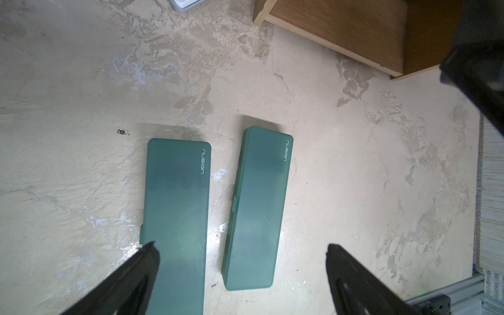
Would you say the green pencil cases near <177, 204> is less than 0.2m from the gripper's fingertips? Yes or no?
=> Yes
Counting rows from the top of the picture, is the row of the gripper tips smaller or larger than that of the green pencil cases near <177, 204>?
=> Larger
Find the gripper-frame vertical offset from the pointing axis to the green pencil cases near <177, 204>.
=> 0.046m down
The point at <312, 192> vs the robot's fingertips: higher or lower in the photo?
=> Higher
